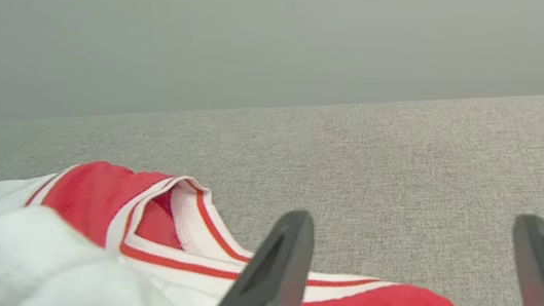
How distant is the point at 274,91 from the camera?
2.045ft

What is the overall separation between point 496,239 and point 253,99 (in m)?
0.451

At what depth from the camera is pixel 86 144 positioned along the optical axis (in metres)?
0.383

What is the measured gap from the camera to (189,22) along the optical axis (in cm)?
60.6

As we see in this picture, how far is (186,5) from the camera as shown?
1.954 feet

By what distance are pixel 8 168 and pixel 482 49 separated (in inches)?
17.16

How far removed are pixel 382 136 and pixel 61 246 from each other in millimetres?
240

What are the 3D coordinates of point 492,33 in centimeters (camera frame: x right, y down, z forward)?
(23.0, -12.9, 50.6)

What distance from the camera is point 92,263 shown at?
0.394 ft

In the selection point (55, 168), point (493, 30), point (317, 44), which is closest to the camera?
point (55, 168)

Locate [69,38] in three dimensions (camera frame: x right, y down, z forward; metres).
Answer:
(-0.231, -0.133, 0.666)

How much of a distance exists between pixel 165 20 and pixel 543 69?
426 mm

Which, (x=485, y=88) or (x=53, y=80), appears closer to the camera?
(x=485, y=88)

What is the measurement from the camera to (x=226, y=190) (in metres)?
0.295

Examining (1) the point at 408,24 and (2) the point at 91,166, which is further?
(1) the point at 408,24

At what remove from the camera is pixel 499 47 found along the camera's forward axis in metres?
0.510

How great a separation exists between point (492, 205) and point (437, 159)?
0.054 meters

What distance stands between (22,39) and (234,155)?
18.32 inches

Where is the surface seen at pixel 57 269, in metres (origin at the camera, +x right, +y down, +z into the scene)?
(-0.043, 0.024, 0.115)

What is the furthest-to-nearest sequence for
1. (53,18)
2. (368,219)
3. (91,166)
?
(53,18), (91,166), (368,219)

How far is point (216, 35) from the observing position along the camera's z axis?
0.606 meters

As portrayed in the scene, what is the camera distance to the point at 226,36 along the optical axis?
60.2 cm

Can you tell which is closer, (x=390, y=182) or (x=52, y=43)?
(x=390, y=182)
